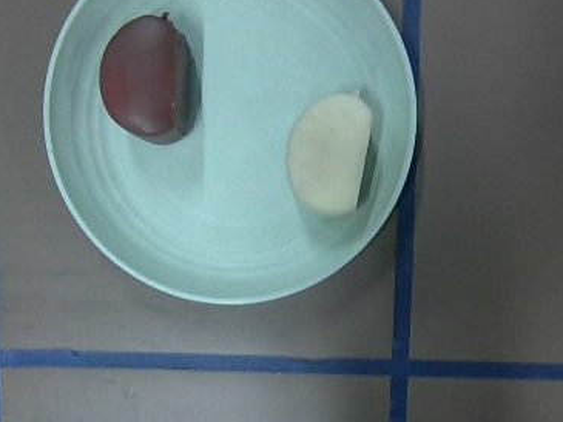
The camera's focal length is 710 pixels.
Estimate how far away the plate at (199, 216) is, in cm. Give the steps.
Physical span ~ 20.0 cm
Opposite edges: (43, 123), (415, 123)
Apparent span = 415 - 43 = 372 px
Depth = focal length * physical span / apparent span = 710 * 20.0 / 372 = 38.2 cm
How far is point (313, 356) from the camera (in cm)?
41.7
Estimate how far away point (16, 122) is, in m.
0.41
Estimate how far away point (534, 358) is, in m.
0.41
